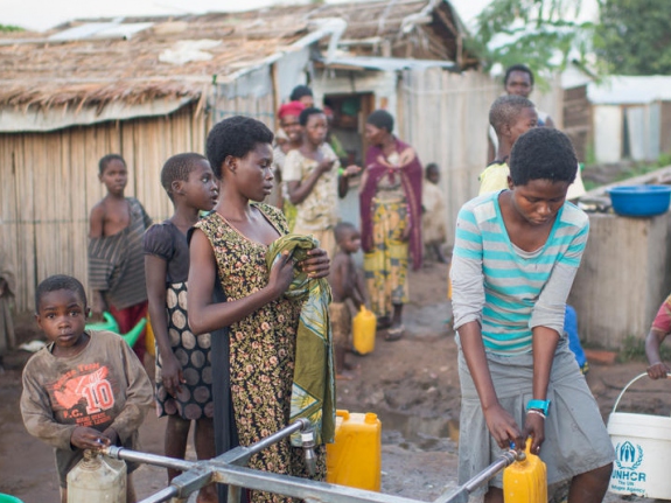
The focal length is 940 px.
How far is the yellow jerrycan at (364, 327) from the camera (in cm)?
757.4
